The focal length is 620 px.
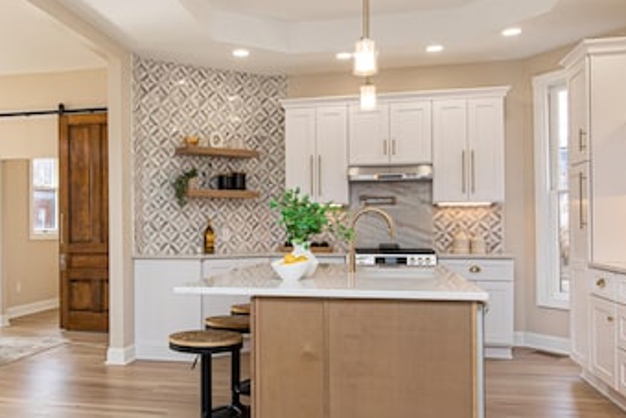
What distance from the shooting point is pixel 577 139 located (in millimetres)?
4815

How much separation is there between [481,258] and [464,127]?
1.22 metres

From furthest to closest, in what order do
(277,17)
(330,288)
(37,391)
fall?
(277,17)
(37,391)
(330,288)

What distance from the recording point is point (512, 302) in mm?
5887

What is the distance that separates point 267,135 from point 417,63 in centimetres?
162

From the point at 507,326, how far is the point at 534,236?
37.9 inches

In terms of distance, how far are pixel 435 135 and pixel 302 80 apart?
149 cm

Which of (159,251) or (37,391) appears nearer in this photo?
(37,391)

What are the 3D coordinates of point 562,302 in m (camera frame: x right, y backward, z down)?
(2.22, -6.02, 0.85)

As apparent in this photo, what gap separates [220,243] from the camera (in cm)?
619

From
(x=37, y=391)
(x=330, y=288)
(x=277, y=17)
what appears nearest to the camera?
(x=330, y=288)

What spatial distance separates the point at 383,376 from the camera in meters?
2.75

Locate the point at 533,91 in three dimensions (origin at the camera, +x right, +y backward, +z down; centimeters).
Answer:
(203, -621, -111)

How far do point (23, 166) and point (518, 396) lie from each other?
6441 millimetres

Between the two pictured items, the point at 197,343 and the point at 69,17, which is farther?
the point at 69,17

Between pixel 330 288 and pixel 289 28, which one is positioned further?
pixel 289 28

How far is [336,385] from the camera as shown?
2785mm

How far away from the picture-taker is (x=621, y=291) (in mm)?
4124

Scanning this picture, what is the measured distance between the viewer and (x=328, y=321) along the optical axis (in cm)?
280

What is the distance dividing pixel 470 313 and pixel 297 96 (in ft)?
14.0

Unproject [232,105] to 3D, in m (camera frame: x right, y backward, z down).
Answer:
(-0.83, -6.32, -1.05)

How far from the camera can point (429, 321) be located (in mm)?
2740

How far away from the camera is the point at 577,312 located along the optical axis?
4.99 meters
